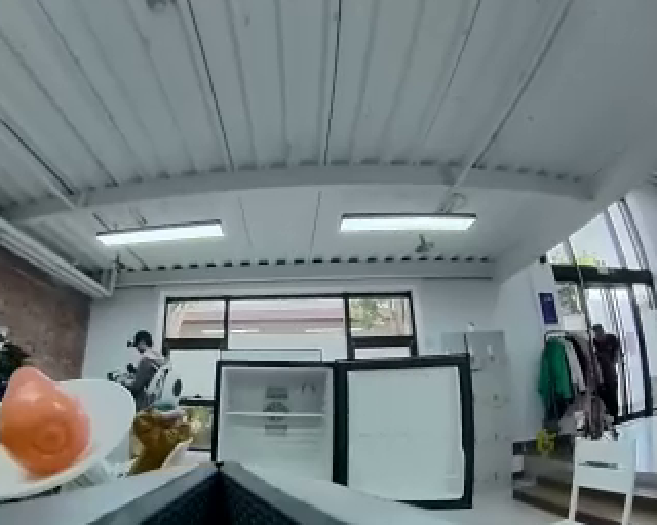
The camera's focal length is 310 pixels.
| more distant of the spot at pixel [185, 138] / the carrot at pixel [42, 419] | spot at pixel [185, 138] |
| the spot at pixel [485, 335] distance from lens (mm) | 4112 |
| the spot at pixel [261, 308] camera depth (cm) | 417.4 |
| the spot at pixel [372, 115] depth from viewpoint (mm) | 2164 |
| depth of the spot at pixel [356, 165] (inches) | 99.9 |
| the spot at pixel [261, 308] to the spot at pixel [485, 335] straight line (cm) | 301.3 |
